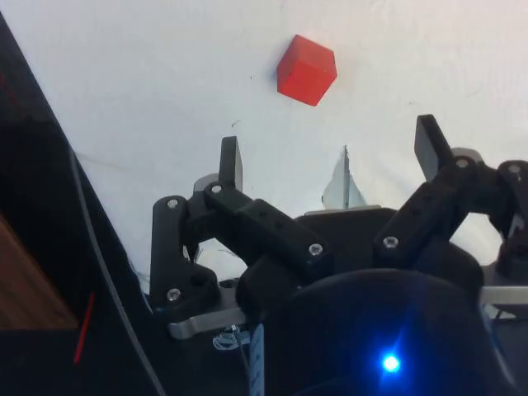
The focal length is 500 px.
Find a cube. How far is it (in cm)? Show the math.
Location: (306, 70)
Edge pixels: (293, 98), (320, 44)
Apparent size = sqrt((320 - 293)^2 + (98 - 44)^2) = 60 px
True size ≈ 6.6 cm
Distance = focal length * true size / apparent size = 500 * 6.6 / 60 = 55.0 cm
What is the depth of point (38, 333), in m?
1.38
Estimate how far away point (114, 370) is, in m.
1.27
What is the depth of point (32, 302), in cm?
131.8
